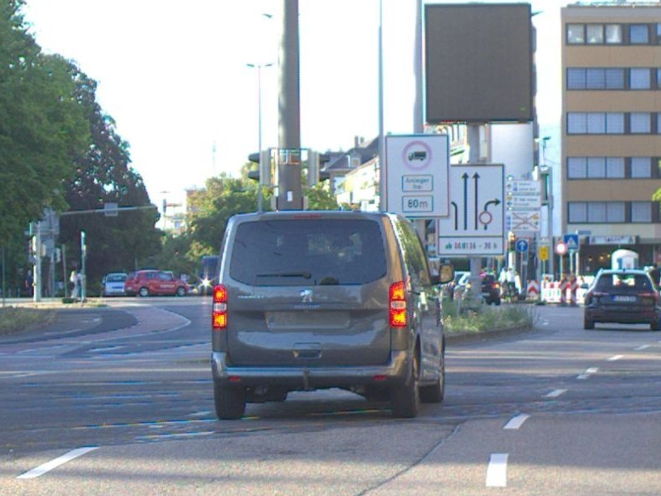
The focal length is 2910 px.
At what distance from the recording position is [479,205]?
2483 inches

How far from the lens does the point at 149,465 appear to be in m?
19.6

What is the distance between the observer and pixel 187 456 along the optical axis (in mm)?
20319

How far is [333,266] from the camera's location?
25473 mm

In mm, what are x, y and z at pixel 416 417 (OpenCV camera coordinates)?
(742, 1451, 25094)

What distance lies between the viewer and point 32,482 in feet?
58.8

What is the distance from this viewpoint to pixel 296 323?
25.5 meters

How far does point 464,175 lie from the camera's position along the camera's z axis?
2173 inches

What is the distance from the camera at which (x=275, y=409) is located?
26309mm

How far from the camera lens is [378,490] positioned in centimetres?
1792

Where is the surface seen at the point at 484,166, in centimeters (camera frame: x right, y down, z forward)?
(333, -176, 6305)
